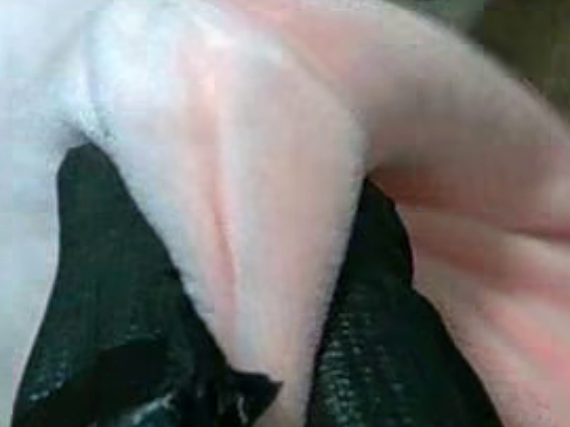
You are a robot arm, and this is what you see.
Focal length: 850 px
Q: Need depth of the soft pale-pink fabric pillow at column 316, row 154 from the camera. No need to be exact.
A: 7 cm
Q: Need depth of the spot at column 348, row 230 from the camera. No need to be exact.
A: 7 cm
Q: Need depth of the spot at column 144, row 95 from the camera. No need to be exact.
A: 7 cm
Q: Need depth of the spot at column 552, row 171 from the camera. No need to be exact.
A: 12 cm
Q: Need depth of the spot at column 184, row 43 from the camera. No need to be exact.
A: 7 cm
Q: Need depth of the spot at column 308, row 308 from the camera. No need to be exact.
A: 6 cm
